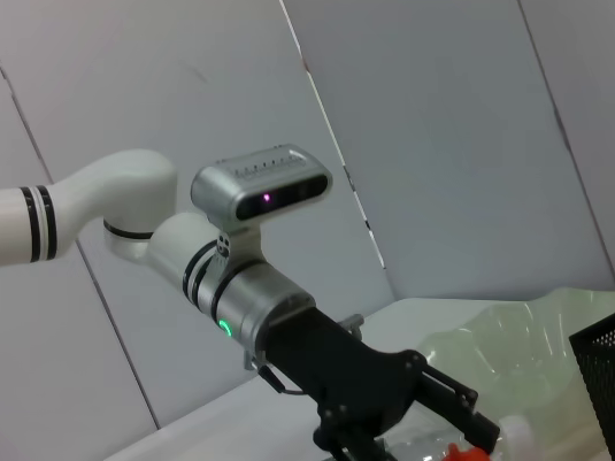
The range from the camera to the point at [409, 206] is 97.2 cm.
Straight-line distance, the point at [409, 206] to the point at [340, 124]: 16.7 cm.
Seen from the camera, the point at [550, 440] lies at a depth of 49.7 cm.
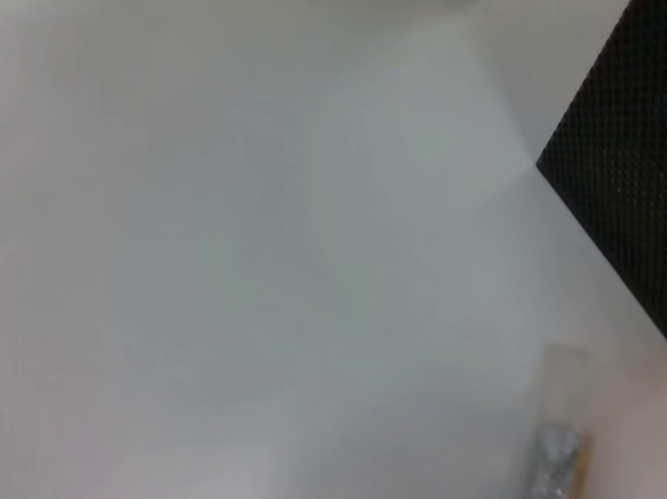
The range from the camera to the point at [453, 217] is 21.5 cm.
Straight-line distance, the point at [665, 140] to the point at [35, 177]: 18.1 cm.
Seen from the camera, the point at [665, 140] lies at a depth of 15.3 cm.
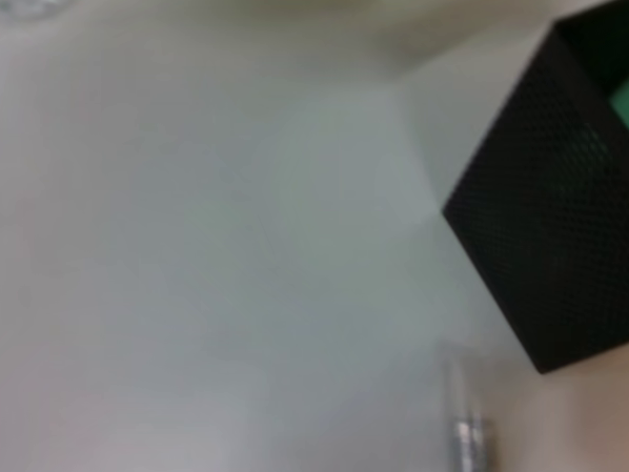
The range from the camera to the point at [442, 429] is 21.4 cm.
Straight-line distance, the point at [425, 328] to the point at [425, 57]: 11.3 cm.
Seen from the camera, the point at [425, 57] lies at a depth of 26.2 cm.
